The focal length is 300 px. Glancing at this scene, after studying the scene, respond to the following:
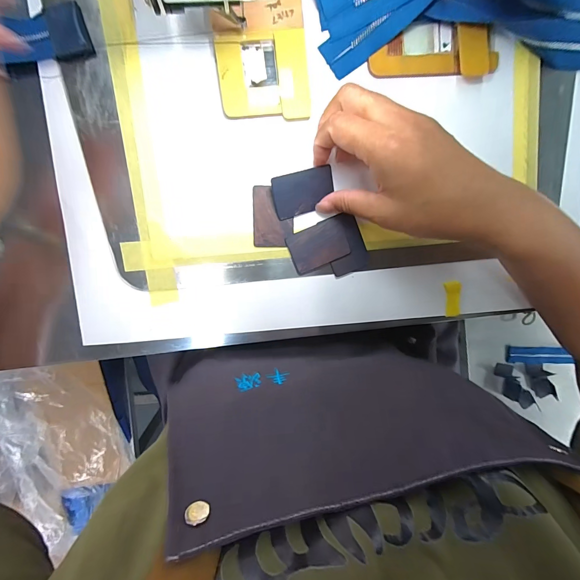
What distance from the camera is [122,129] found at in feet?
0.80

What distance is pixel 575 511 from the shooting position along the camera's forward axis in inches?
6.62

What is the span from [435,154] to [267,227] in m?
0.14

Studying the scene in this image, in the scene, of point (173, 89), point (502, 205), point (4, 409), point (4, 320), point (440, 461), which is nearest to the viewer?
point (440, 461)

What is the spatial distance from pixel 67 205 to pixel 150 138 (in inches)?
3.42

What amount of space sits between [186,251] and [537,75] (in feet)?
1.14

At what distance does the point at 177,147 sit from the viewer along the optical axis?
0.815ft

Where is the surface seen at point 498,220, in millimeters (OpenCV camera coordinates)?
(133, -44, 194)

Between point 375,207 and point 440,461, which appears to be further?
point 375,207

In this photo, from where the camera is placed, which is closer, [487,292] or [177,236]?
[177,236]

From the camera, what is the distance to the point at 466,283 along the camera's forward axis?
11.40 inches

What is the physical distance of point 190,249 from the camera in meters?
0.26

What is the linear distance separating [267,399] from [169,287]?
0.430 ft

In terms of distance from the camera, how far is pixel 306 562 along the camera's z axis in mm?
141

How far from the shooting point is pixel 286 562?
14.3 cm

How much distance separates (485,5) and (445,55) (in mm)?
41

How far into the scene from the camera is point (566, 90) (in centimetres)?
27.6

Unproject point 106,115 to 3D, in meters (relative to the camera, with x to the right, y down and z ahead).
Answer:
(-0.144, -0.138, 0.240)

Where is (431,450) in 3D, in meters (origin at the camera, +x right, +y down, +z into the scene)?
(0.081, 0.091, 0.173)

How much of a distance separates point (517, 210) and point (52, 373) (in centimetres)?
49.5

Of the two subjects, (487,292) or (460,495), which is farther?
(487,292)

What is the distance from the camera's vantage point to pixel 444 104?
27.0cm

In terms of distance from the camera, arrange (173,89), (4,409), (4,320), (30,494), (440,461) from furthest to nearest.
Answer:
(30,494) > (4,409) > (4,320) > (173,89) > (440,461)
